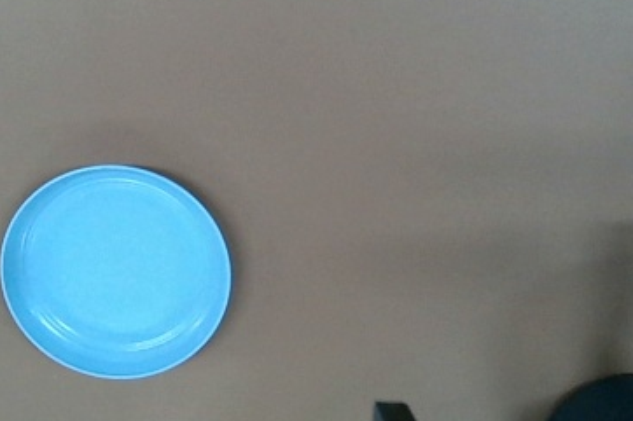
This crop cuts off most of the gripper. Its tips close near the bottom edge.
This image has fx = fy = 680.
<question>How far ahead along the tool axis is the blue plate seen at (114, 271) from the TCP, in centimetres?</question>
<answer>43.1 centimetres</answer>
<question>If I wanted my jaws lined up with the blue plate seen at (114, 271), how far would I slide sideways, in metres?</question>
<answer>0.083 metres left</answer>
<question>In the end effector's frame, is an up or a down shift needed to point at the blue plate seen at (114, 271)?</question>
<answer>down</answer>
